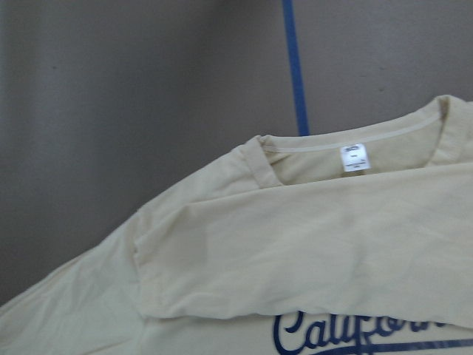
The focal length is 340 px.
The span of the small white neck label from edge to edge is 2.1 cm.
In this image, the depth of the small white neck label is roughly 30.6 cm.
